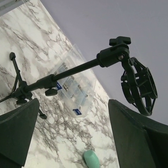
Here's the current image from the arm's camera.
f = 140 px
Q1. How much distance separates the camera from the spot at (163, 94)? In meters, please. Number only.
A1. 0.702

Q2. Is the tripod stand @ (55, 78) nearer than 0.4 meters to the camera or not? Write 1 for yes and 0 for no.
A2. 1

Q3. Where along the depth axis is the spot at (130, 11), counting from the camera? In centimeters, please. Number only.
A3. 48.1

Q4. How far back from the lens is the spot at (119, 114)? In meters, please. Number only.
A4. 0.111

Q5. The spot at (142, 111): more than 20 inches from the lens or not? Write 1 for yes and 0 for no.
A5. 0

